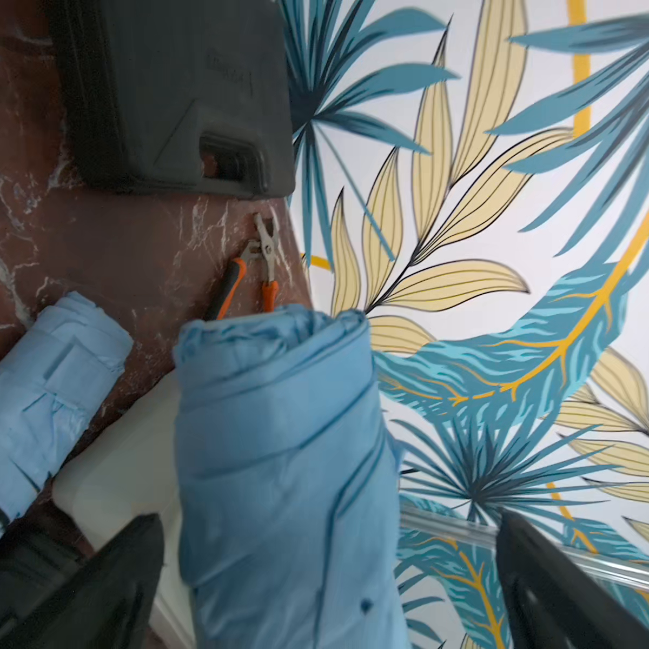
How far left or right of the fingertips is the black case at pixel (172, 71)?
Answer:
left 11.3 centimetres
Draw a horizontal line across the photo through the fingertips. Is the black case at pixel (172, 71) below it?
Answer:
no
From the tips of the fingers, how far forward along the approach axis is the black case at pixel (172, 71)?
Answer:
25.8 centimetres
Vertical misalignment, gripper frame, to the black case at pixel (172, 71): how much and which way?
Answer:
up 12.3 centimetres
